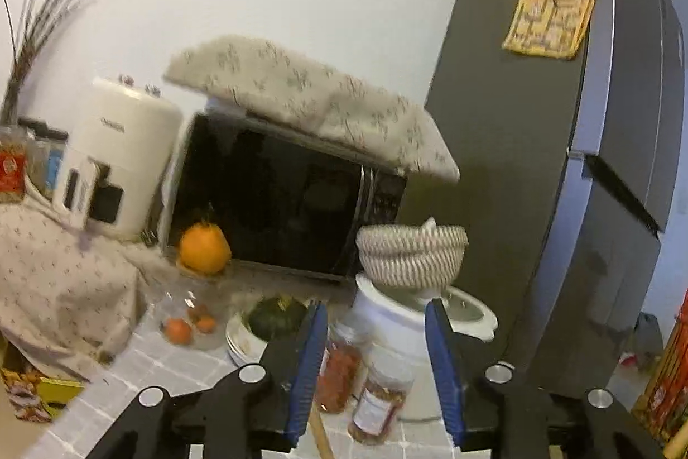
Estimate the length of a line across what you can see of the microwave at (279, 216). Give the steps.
Real size ≈ 24.8 cm
Edges: (268, 265), (299, 132)
Apparent size = sqrt((299 - 268)^2 + (265 - 132)^2) = 137 px
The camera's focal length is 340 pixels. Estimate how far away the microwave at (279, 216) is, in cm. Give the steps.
Distance from the camera = focal length * real size / apparent size = 340 * 24.8 / 137 = 61.5 cm
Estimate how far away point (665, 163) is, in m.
0.817
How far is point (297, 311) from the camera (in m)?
0.509
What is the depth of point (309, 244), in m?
0.642
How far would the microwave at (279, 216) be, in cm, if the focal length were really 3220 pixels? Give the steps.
Distance from the camera = focal length * real size / apparent size = 3220 * 24.8 / 137 = 582.9 cm
